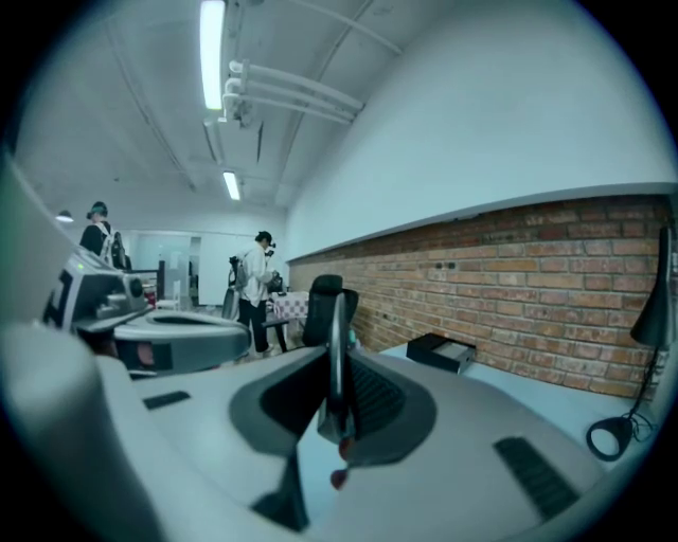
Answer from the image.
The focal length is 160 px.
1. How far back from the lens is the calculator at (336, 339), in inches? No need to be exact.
4 inches
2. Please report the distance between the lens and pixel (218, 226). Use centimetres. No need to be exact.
362 centimetres
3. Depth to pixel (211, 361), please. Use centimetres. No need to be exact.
9 centimetres
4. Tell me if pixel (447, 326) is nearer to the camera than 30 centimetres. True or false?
false
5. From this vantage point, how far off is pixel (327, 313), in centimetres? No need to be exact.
127 centimetres
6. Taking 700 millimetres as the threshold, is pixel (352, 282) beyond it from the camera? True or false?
true
